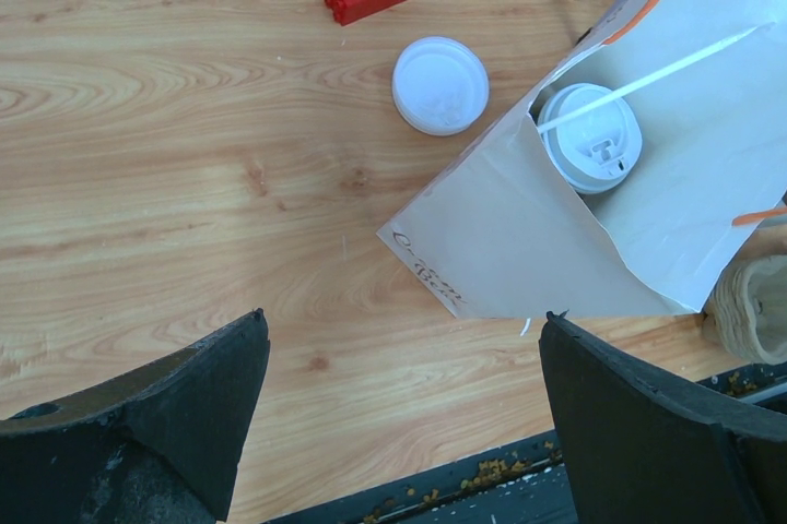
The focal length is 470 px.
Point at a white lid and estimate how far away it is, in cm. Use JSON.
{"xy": [439, 73], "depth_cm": 45.0}
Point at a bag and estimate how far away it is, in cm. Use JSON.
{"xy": [520, 250], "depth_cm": 26.2}
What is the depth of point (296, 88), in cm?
43.4
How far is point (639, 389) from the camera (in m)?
0.088
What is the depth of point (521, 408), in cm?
46.1
